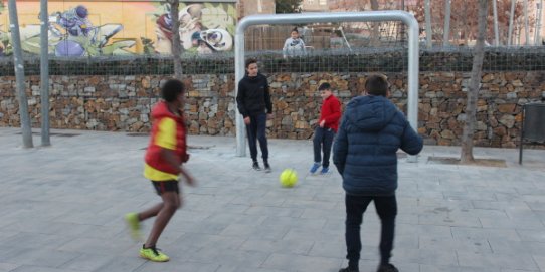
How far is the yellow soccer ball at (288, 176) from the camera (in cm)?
750.0
